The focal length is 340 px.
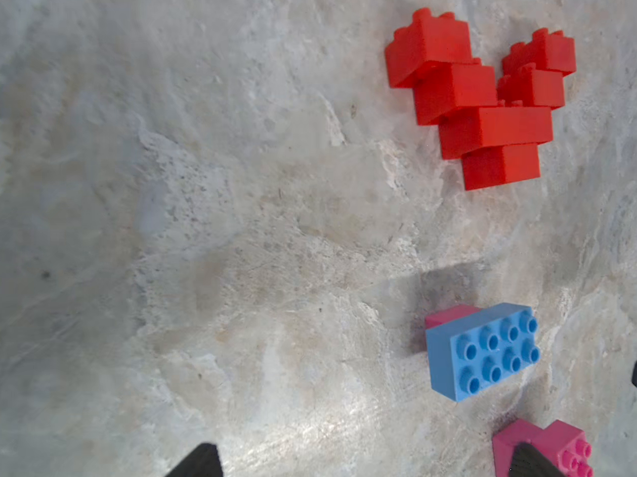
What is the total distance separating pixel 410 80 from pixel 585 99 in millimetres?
196

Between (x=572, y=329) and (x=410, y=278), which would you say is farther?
(x=572, y=329)

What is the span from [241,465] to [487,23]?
27.9 cm

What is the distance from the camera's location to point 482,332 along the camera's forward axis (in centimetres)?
16.2

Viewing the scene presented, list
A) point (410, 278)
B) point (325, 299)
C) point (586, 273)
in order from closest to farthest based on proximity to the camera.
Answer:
point (325, 299) → point (410, 278) → point (586, 273)

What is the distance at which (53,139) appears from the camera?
0.445 feet

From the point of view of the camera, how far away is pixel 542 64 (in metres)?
0.197

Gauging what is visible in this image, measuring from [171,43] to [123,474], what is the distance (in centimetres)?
16.0

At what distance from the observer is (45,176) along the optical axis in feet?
0.441

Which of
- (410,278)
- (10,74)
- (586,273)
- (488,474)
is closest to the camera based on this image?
(10,74)

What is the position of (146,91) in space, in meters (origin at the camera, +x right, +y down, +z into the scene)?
(-0.064, -0.053, 0.147)

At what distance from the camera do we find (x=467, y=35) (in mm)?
170

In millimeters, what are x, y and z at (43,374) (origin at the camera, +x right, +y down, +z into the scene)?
(-95, 45, 132)

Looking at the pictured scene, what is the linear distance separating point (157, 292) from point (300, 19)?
0.433ft

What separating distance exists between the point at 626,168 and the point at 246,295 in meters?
0.362

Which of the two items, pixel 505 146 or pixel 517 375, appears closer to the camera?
pixel 505 146

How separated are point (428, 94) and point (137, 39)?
13.3 cm

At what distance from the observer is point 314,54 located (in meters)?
0.173

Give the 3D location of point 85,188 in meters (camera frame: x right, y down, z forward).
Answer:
(-0.082, -0.016, 0.138)

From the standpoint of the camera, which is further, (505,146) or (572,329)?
(572,329)

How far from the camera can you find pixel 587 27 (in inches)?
10.42

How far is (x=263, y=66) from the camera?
163mm

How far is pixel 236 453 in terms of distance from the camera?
15.3 centimetres
